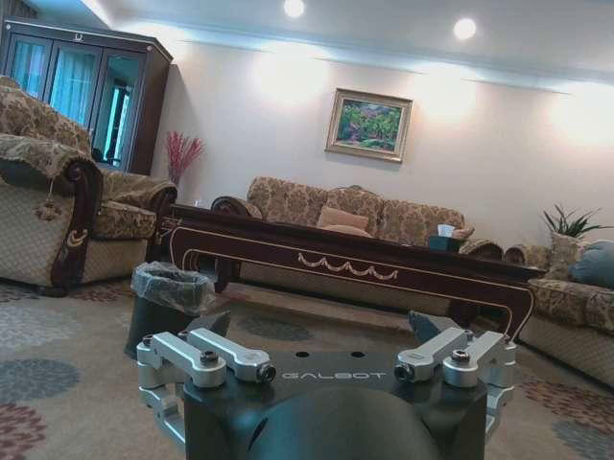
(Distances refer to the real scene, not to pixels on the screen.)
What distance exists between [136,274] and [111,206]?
0.874 m

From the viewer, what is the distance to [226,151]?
3979 millimetres

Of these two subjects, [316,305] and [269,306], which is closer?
[269,306]

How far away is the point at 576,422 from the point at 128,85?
416.5 centimetres

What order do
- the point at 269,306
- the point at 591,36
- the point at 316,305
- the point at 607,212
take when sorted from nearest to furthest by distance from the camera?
the point at 269,306
the point at 316,305
the point at 591,36
the point at 607,212

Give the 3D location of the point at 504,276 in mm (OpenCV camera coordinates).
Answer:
(903, 198, 1670)

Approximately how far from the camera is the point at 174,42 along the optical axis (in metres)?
4.066

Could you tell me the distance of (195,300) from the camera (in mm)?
1229

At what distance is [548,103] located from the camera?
12.305ft

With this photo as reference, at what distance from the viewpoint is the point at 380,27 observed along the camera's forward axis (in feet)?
11.747

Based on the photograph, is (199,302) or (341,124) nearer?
(199,302)

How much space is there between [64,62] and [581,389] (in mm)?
4835

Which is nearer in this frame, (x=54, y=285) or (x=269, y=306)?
(x=54, y=285)

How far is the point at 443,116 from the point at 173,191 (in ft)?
9.152

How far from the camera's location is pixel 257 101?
3977mm

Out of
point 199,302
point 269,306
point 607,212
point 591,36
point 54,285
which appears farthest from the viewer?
point 607,212

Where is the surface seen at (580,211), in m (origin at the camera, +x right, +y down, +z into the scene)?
(2.752, -0.208, 3.675)

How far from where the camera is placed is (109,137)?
12.257ft

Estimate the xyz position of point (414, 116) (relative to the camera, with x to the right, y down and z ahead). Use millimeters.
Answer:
(1158, -1192, 3849)

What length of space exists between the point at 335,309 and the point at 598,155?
317.5cm

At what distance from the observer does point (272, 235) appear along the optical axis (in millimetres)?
1745

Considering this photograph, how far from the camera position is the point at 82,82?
3742 mm

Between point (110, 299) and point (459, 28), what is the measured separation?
11.669 feet
